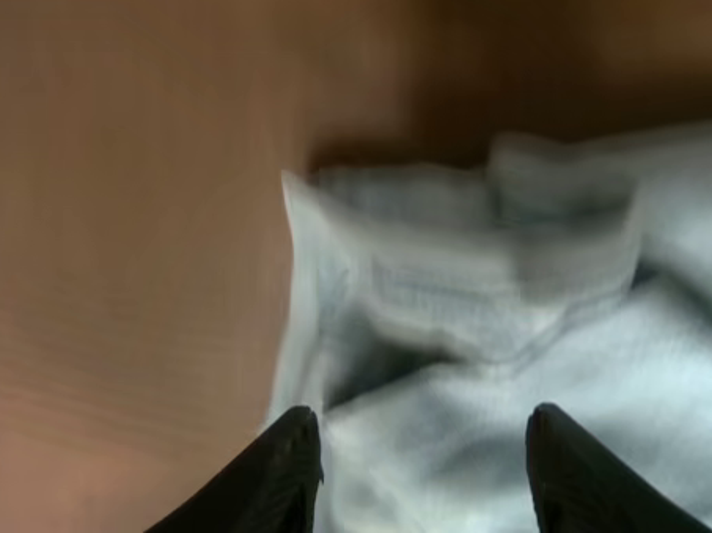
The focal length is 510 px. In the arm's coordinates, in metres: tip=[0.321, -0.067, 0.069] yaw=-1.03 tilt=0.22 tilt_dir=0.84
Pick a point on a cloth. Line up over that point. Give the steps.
Cloth: pixel (473, 313)
Where the gripper would land: (436, 296)
Offset right in the image: about 0.013 m
Offset up in the image: about -0.005 m
Image right, in the arm's axes = (cos(yaw), sin(yaw)) = (cos(-1.03), sin(-1.03)) = (0.515, -0.857)
Image up, in the arm's axes = (-sin(yaw), cos(yaw)) = (0.857, 0.515)
Move = offset right * image right + offset up * image up = 0.013 * (0.515, -0.857) + (-0.005) * (0.857, 0.515) = (0.002, -0.014) m
Goal = tip + move = (0.321, -0.067) + (0.002, -0.014) = (0.323, -0.081) m
Distance to move = sqrt(0.002^2 + (-0.014)^2) = 0.014 m
Lined up to begin with (within 0.02 m)? 0.014 < 0.02, so yes
